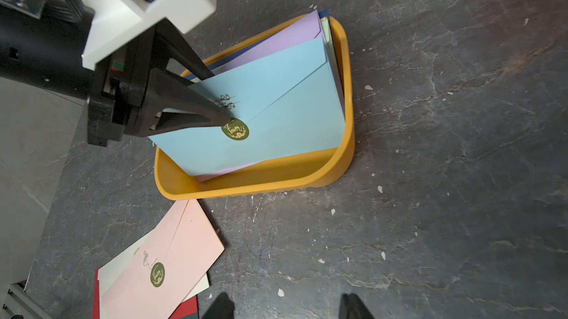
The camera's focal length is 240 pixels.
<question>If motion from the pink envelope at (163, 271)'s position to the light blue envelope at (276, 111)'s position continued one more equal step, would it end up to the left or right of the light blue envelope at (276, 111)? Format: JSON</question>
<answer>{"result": "right"}</answer>
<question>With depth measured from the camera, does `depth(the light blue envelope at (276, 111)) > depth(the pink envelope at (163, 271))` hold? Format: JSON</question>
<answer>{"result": "no"}</answer>
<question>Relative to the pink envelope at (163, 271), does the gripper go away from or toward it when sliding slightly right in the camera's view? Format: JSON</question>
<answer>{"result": "away from"}</answer>
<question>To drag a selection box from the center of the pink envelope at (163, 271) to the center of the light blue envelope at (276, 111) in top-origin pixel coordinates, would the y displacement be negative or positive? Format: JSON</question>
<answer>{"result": "negative"}</answer>
